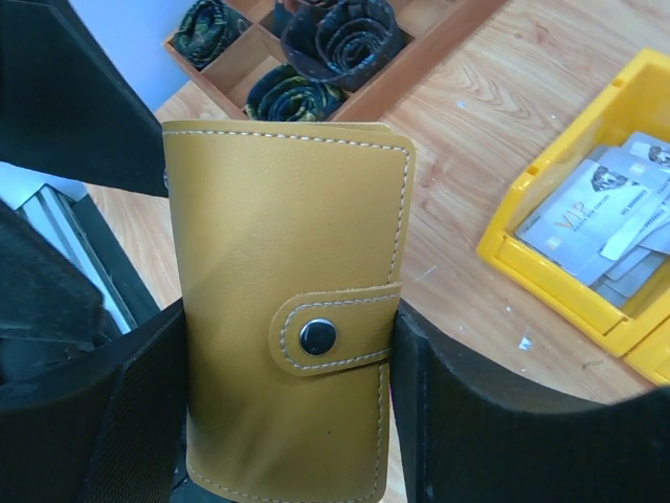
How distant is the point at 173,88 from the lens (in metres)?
0.573

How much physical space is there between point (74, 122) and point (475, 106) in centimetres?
37.9

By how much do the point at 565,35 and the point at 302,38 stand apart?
0.253 metres

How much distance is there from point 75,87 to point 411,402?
0.138 meters

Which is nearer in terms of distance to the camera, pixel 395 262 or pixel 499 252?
pixel 395 262

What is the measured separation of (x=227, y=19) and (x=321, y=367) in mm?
471

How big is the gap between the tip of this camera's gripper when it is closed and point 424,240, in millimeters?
270

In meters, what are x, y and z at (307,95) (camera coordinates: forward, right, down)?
(0.439, -0.028, -0.152)

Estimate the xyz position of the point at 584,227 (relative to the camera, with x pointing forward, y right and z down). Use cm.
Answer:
(34.4, 18.6, -1.8)

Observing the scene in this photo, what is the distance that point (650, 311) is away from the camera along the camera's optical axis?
0.283 meters

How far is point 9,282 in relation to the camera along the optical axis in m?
0.086

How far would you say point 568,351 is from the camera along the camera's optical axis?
13.42 inches

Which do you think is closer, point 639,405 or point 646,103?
point 639,405

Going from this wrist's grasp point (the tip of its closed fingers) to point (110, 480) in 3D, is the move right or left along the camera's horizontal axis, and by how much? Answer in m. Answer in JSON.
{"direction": "left", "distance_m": 0.027}

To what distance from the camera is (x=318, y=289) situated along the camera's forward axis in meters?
0.114

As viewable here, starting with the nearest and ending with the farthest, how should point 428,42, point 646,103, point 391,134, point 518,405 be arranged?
1. point 518,405
2. point 391,134
3. point 646,103
4. point 428,42

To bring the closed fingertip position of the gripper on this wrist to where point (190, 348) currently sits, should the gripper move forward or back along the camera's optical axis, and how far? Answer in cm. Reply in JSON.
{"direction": "back", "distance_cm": 2.3}

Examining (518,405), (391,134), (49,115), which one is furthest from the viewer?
(49,115)

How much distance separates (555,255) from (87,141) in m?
0.318

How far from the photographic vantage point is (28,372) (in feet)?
0.955

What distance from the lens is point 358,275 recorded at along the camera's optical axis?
11.6 centimetres

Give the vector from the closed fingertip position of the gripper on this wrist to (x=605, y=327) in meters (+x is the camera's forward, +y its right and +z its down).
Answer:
(0.160, 0.194, 0.032)

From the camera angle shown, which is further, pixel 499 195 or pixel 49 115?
pixel 499 195

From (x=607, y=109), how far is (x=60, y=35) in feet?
1.108

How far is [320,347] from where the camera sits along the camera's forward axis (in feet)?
0.373

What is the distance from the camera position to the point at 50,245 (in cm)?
8.6

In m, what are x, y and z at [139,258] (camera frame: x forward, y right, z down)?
(0.474, -0.211, 0.007)
